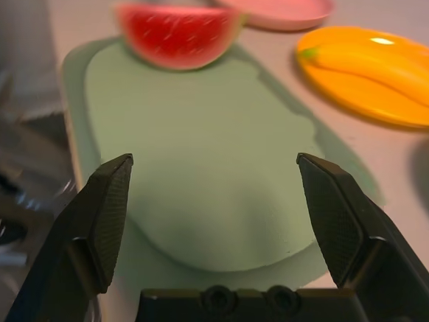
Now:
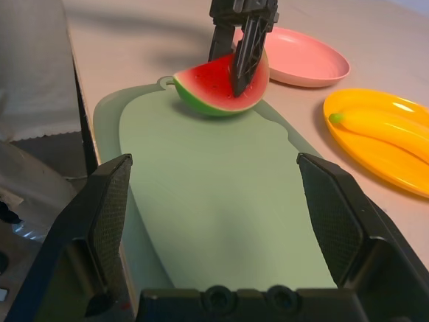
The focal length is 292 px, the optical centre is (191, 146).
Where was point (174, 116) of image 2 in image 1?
[144, 67]
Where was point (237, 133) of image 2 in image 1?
[207, 78]
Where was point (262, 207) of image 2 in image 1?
[226, 143]
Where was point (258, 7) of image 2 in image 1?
out of view
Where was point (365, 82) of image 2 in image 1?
[347, 21]
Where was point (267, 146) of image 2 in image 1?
[237, 88]
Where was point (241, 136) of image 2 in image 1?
[211, 81]
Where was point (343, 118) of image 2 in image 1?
[316, 55]
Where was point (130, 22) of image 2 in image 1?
out of view
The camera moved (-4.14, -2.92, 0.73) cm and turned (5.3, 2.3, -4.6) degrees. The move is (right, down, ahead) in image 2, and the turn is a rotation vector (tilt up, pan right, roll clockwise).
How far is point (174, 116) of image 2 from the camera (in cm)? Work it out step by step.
Match in image 1: (144, 67)
Lens distortion: small
With the camera's turn undone = (144, 67) rotated by (-5.3, -2.3, 4.6) degrees = (138, 91)
Disparity in x = 138 - 174 = -36 px
Pixels from centre = 138 - 191 = -53 px
Depth = (focal length × move right - pixels from centre × move ahead) / disparity = (292 × (-4.14) - (-53) × 0.73) / (-36) = (-1208.88 - (-38.69)) / (-36) = -1170.19 / (-36) = 32.5 cm
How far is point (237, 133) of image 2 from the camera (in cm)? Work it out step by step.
Match in image 1: (207, 78)
Lens distortion: small
With the camera's turn undone = (207, 78) rotated by (-5.3, -2.3, 4.6) degrees = (199, 107)
Disparity in x = 199 - 237 = -38 px
Pixels from centre = 199 - 191 = 8 px
Depth = (focal length × move right - pixels from centre × move ahead) / disparity = (292 × (-4.14) - 8 × 0.73) / (-38) = (-1208.88 - 5.84) / (-38) = -1214.72 / (-38) = 32.0 cm
